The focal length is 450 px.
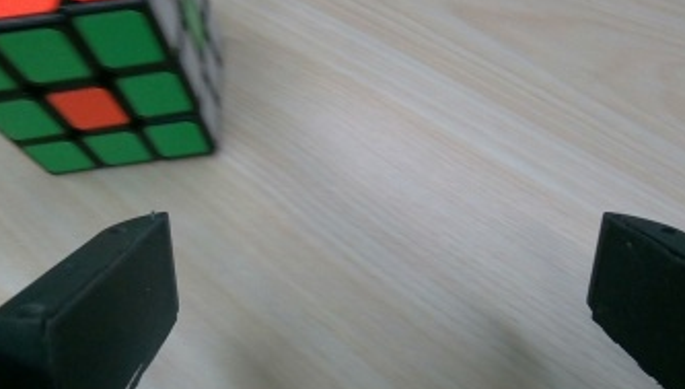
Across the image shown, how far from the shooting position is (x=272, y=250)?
12.9 centimetres

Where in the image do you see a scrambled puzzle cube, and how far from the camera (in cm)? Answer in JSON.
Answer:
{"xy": [62, 64], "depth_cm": 10.6}

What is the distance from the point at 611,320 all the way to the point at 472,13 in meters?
0.131

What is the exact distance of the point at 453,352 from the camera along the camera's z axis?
113 millimetres

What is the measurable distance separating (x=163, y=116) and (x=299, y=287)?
6.2 centimetres

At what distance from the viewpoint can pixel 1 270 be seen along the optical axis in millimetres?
130

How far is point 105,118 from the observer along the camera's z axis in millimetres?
124

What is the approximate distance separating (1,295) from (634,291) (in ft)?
0.511

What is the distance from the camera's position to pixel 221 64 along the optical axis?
0.165 meters

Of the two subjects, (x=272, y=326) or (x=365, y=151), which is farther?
(x=365, y=151)

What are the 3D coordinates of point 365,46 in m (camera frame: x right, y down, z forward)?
(0.008, -0.055, 0.167)

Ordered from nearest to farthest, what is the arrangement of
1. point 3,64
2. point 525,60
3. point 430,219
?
point 3,64
point 430,219
point 525,60

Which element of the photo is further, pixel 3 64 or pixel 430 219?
pixel 430 219

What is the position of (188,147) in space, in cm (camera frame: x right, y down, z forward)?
(-4.8, -1.5, 14.0)

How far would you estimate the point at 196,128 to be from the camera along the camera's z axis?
0.133 meters

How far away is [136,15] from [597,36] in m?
0.155

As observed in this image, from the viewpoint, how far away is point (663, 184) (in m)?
0.133

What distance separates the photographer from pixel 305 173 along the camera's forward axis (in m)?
0.141
